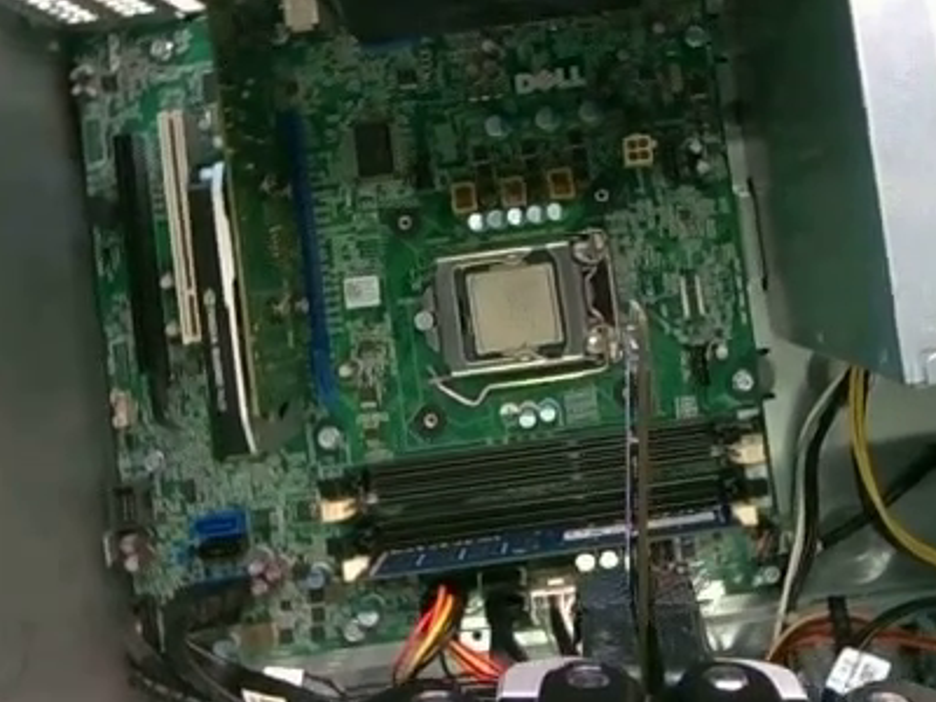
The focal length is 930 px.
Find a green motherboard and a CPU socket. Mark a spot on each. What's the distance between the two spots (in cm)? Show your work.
Green motherboard: pixel (377, 256), depth ≈ 35.0 cm
CPU socket: pixel (518, 307), depth ≈ 34.4 cm
Gap across the image ≈ 5.6 cm
Depth gap = 35.0 - 34.4 = 0.6 cm
Distance = √(gap across the image² + depth gap²) = √(5.6² + 0.6²) = 5.6 cm
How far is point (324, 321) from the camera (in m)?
0.344
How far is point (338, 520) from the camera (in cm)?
34.2
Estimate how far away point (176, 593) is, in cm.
32.2
